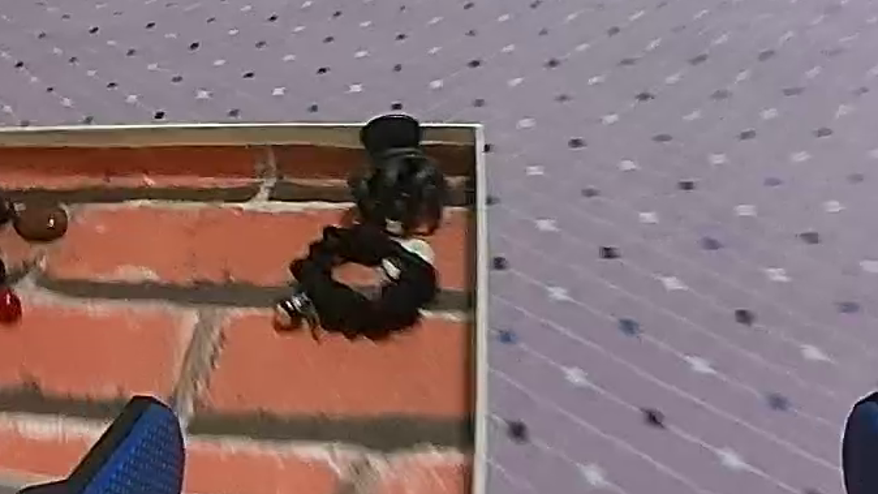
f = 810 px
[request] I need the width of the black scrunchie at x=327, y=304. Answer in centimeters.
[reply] 6.7 centimetres
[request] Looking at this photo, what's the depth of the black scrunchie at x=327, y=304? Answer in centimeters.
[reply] 33.9 centimetres
